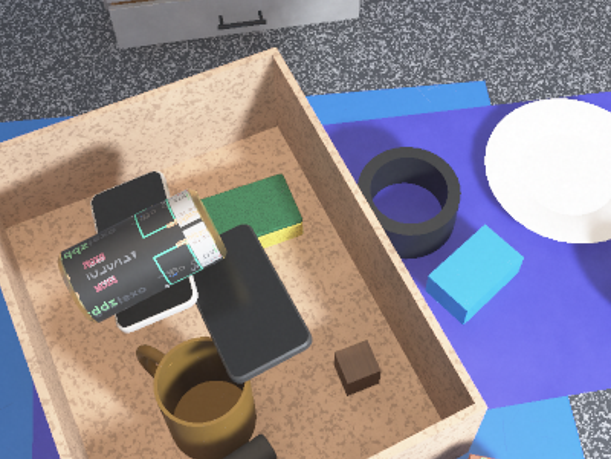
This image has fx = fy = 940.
Of point x=171, y=136 and the can at x=141, y=256, which is a longer way from the camera?

Point x=171, y=136 is the more distant one.

point x=298, y=51 further from lens than the mug at x=200, y=398
(yes/no)

Yes

Camera-to-point x=205, y=32 range? Measure in m.

Point x=205, y=32 sits about 2.065 metres away.

